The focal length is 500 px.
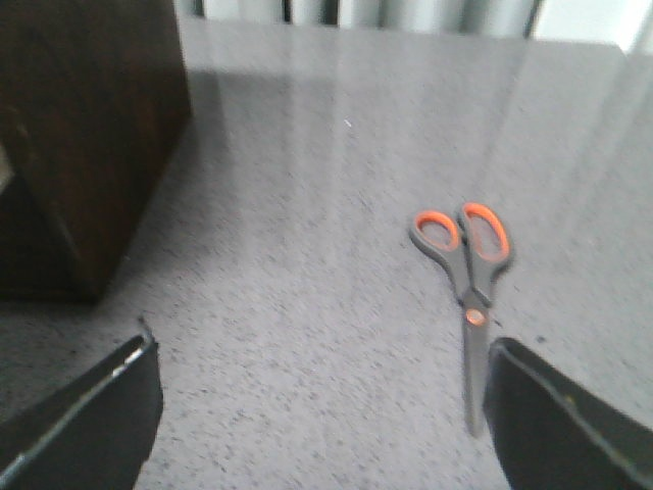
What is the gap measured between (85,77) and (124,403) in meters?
0.26

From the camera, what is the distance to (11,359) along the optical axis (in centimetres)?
31.2

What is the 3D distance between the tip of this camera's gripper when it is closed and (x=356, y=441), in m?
0.19

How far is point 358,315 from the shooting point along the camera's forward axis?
1.128 ft

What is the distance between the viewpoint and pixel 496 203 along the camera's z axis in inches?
16.98

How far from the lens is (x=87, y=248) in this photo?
0.32 meters

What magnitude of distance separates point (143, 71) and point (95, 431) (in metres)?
0.35

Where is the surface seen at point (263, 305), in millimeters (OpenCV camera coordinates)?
(-46, 50, 347)

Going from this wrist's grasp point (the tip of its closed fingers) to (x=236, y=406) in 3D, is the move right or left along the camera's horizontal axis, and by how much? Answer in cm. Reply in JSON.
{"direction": "left", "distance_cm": 5.6}

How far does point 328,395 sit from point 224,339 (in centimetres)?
7.8

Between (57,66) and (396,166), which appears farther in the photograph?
(396,166)

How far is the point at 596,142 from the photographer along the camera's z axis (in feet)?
1.64

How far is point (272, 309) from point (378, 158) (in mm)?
196

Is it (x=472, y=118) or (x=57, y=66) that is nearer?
(x=57, y=66)

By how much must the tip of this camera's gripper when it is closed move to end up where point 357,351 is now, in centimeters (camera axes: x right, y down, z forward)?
(1.7, 4.4, 20.6)

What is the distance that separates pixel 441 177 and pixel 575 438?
1.275ft

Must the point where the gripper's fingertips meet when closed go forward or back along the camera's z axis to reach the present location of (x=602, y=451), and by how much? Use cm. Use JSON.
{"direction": "back", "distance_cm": 4.5}

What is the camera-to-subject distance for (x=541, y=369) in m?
0.10

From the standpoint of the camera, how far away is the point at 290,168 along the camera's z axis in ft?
1.50

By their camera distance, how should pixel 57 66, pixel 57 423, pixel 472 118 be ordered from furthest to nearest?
pixel 472 118
pixel 57 66
pixel 57 423

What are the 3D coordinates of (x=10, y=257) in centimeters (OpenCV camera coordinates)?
(-19.7, 1.4, 31.1)

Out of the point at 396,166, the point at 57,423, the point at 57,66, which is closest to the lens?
the point at 57,423

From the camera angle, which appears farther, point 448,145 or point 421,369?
point 448,145

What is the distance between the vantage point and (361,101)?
54.5 centimetres

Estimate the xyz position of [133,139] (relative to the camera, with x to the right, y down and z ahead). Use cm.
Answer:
(-14.7, -7.1, 37.5)

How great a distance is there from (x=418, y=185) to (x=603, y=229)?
153 millimetres

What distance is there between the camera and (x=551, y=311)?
1.152ft
